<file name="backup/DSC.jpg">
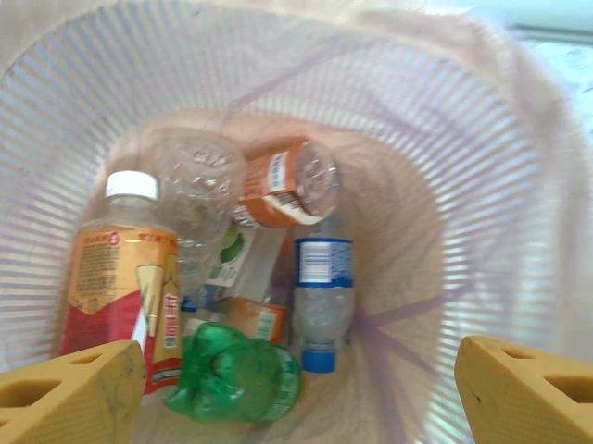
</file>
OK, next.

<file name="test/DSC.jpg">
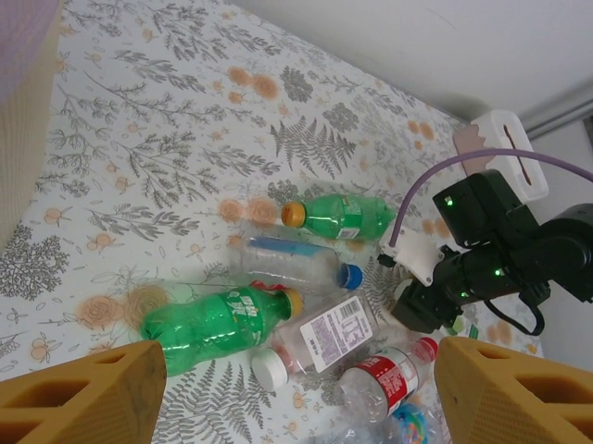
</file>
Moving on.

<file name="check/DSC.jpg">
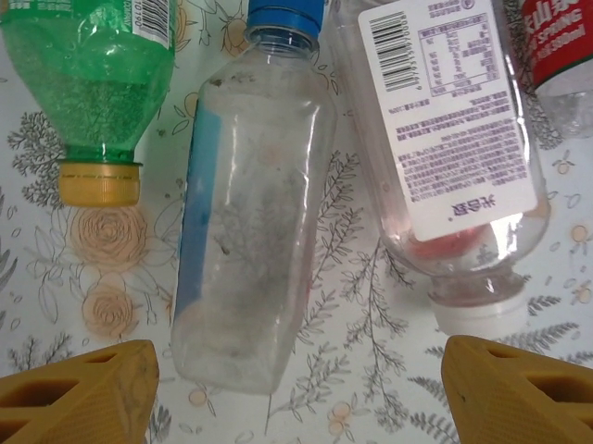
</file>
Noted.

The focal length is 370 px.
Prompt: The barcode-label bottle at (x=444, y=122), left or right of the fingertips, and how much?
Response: 0.058 m right.

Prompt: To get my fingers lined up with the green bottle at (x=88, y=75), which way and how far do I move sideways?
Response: 0.074 m left.

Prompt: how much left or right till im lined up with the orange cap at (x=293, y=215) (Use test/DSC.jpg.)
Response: 0.004 m left.

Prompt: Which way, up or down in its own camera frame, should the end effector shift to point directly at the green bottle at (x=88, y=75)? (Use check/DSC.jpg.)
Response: Up.

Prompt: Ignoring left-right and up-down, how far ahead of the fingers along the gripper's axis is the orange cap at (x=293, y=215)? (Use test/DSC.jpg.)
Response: 0.319 m.

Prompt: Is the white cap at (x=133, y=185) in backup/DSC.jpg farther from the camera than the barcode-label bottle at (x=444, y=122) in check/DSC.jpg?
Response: Yes.

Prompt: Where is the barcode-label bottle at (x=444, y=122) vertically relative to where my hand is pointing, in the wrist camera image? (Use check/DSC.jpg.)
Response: 0.046 m up.

